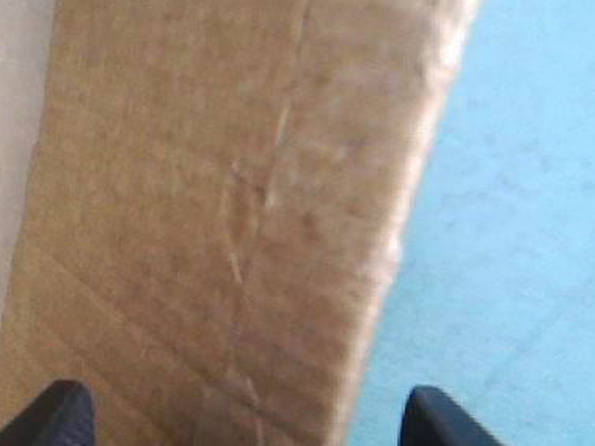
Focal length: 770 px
The point at [492, 93] is farther from the camera than the point at [407, 43] by 4.0 inches.
The point at [440, 145] is farther from the camera than the point at [432, 412] by 3.5 inches.
A string stretched from the point at [492, 93] to the point at [531, 57] would measure 0.5 inches.
Relative to the camera, the point at [3, 255] sits at a depth of 7.6 inches.
The estimated distance from the point at [432, 412] to the point at [3, 255] is 5.0 inches.
The segment joining the point at [440, 145] and the point at [543, 297] has a length of 1.9 inches.
The range from the camera to the point at [531, 57] is 7.8 inches.
